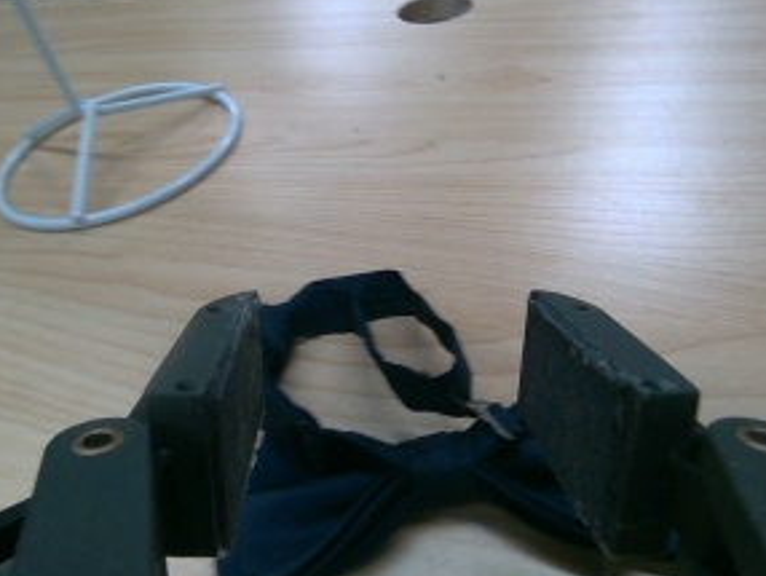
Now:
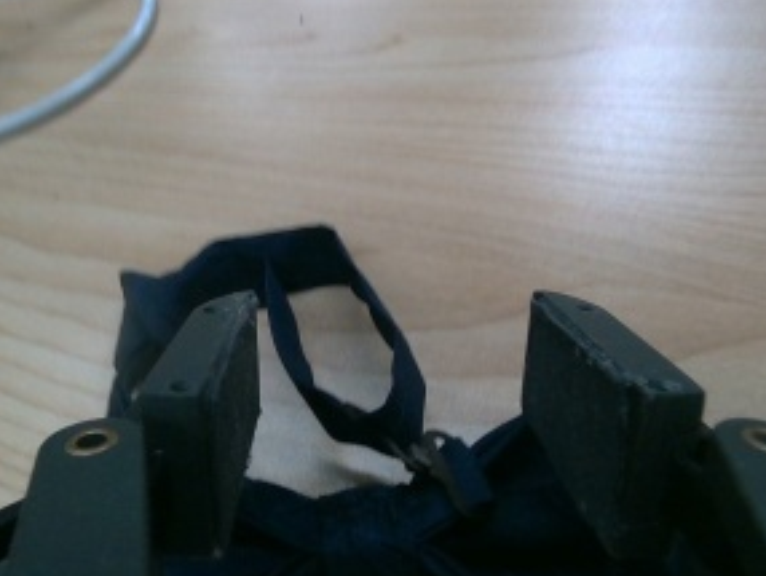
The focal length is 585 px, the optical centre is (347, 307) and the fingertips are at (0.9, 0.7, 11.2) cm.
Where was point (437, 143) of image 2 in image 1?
[468, 217]
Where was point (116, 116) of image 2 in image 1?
[216, 200]
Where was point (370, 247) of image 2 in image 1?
[422, 289]
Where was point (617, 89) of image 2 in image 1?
[600, 178]
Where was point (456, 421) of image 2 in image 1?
[495, 398]
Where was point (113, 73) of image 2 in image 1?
[212, 169]
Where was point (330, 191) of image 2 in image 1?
[389, 251]
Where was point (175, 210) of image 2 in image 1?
[271, 266]
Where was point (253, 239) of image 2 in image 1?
[340, 280]
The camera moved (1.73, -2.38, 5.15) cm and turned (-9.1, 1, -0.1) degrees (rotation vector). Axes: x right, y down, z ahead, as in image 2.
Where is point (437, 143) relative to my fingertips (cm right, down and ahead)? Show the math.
Same point in image 1: (468, 217)
Lens distortion: small
With the camera's turn undone = (468, 217) rotated by (9.1, -1, 0.1) degrees = (462, 119)
Shift in x = 462 - 437 = 25 px
Pixels from centre = 462 - 347 = 115 px
Depth = (focal length * move right - pixels from centre * move ahead) / shift = (585 * 1.73 - 115 * 5.15) / 25 = (1012.05 - 592.25) / 25 = 419.8 / 25 = 16.8 cm
Right of the camera = (x - centre x) * depth / focal length = (437 - 347) * 16.8 / 585 = 2.6 cm
Down from the camera = (y - centre y) * depth / focal length = (143 - 307) * 16.8 / 585 = -4.7 cm
From the fingertips = (right, down, depth) - fingertips = (2.6, -4.7, 16.8) - (0.9, 0.7, 11.2) = (1.7, -5.4, 5.6) cm
If I closed now, would that point be between the fingertips? no
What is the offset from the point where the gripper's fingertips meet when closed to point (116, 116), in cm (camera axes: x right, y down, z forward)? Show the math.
Same point in image 1: (216, 200)
Lens distortion: small
With the camera's turn undone = (216, 200) rotated by (9.1, -1, 0.1) degrees = (200, 99)
Shift in x = 200 - 116 = 84 px
Pixels from centre = 200 - 347 = -147 px
Depth = (focal length * move right - pixels from centre * move ahead) / shift = (585 * 1.73 - (-147) * 5.15) / 84 = (1012.05 - (-757.05)) / 84 = 1769.1 / 84 = 21.1 cm
Right of the camera = (x - centre x) * depth / focal length = (116 - 347) * 21.1 / 585 = -8.3 cm
Down from the camera = (y - centre y) * depth / focal length = (116 - 307) * 21.1 / 585 = -6.9 cm
From the fingertips = (right, down, depth) - fingertips = (-8.3, -6.9, 21.1) - (0.9, 0.7, 11.2) = (-9.2, -7.6, 9.9) cm
If I closed now, would that point be between the fingertips? no
